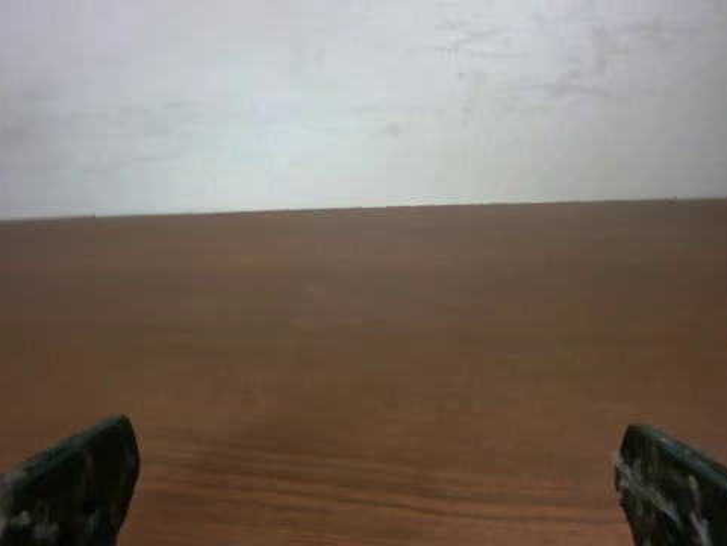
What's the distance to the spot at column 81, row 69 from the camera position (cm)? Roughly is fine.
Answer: Somewhere near 61 cm.
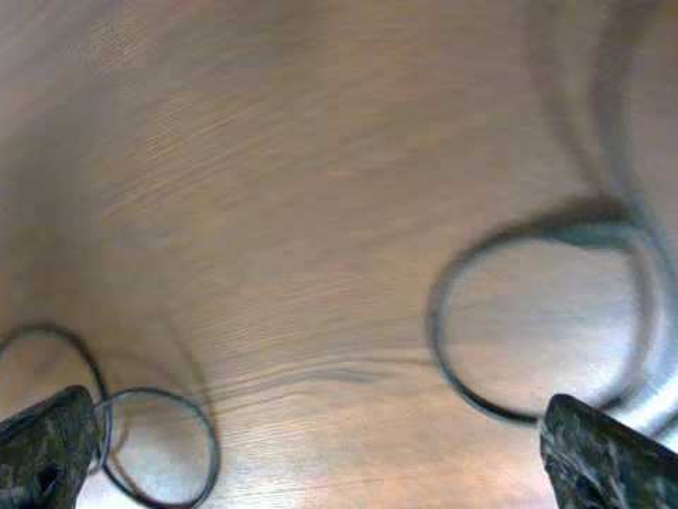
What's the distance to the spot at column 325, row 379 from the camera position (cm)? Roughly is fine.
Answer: Somewhere near 33 cm.
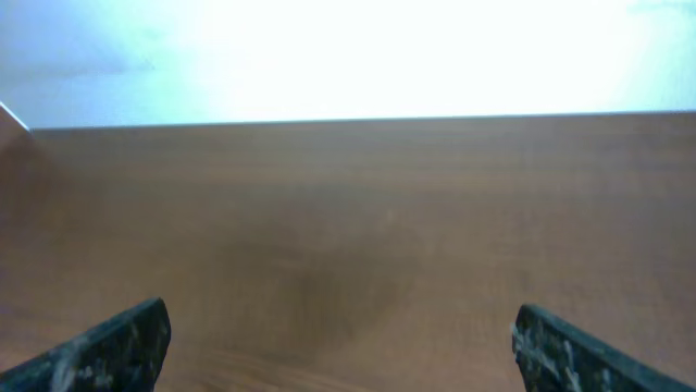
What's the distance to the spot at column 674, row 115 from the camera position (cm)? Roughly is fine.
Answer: Somewhere near 43 cm.
